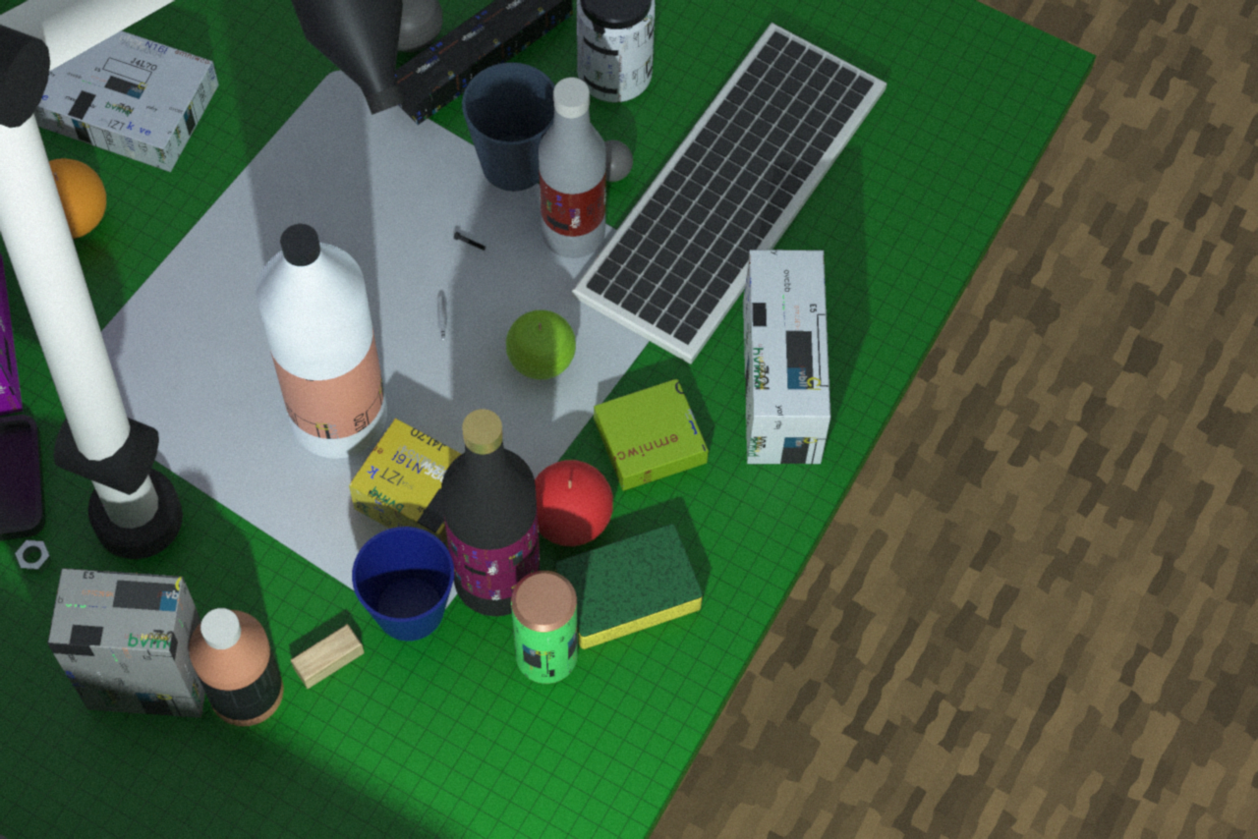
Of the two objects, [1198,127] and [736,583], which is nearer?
[736,583]

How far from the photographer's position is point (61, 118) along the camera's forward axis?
218.3cm

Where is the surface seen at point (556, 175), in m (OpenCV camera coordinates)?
(-0.064, -0.215, 2.038)

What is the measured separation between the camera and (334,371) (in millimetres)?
1922

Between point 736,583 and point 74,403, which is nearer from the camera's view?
point 74,403

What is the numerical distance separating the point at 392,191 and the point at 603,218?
0.210 m

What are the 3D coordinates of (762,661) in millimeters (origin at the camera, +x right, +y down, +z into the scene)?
(162, 295, 2818)

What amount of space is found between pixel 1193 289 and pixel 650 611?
1344 mm

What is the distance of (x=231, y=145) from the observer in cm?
221.1

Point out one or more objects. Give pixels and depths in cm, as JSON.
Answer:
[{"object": "block", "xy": [327, 656], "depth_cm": 196.3}, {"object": "bottle", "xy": [236, 667], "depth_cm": 185.6}]

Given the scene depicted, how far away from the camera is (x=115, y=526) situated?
6.562 ft

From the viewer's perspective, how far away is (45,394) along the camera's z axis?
6.867 ft

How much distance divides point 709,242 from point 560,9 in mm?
293

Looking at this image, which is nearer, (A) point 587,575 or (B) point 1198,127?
(A) point 587,575

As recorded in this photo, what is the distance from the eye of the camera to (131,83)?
2191 millimetres

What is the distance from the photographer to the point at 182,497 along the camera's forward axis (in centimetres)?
205.1

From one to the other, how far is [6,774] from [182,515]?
268 mm

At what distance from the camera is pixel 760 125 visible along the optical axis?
2.209 m
